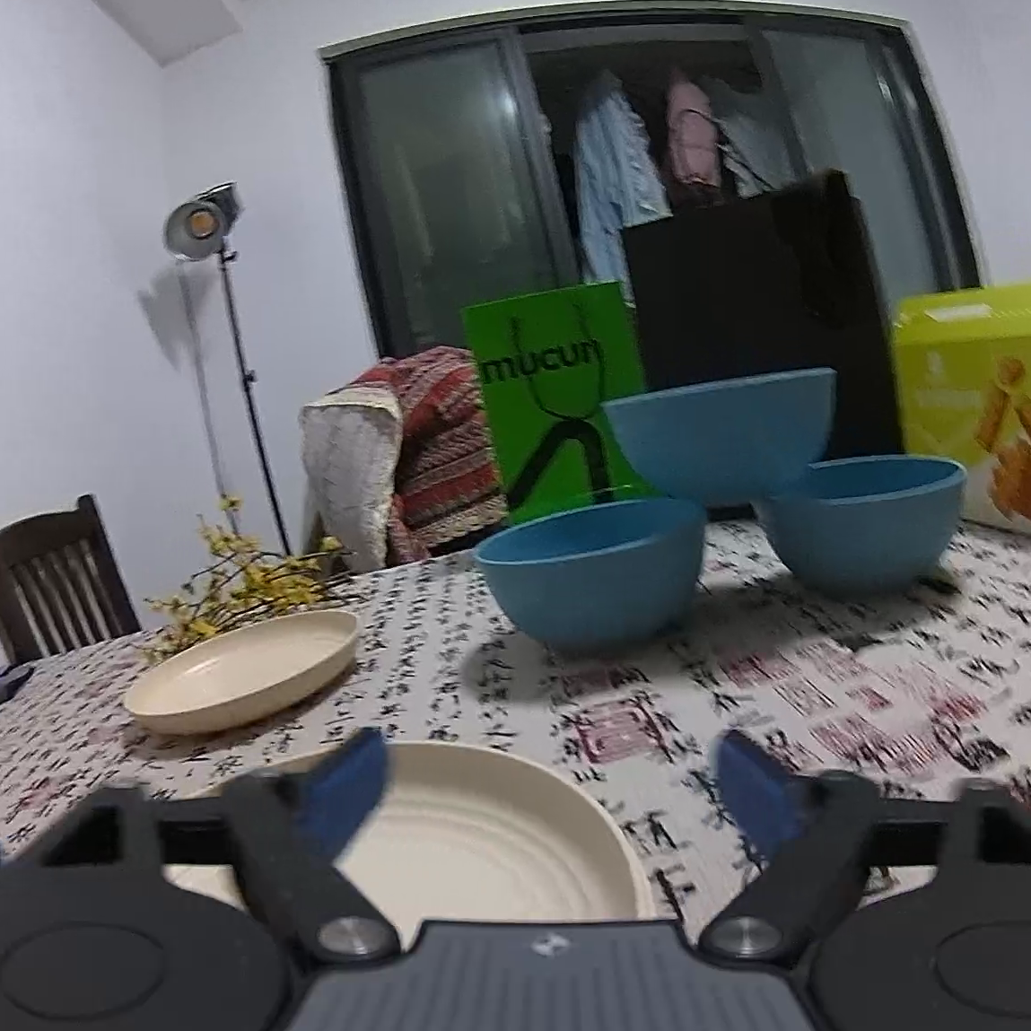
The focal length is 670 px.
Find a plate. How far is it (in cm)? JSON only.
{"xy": [473, 831], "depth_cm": 23.9}
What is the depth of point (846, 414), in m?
0.577
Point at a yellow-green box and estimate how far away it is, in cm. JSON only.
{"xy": [987, 365], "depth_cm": 42.4}
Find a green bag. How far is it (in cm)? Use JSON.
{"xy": [553, 353], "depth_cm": 66.8}
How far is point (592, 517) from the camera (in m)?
0.495
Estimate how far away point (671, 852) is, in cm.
22.0
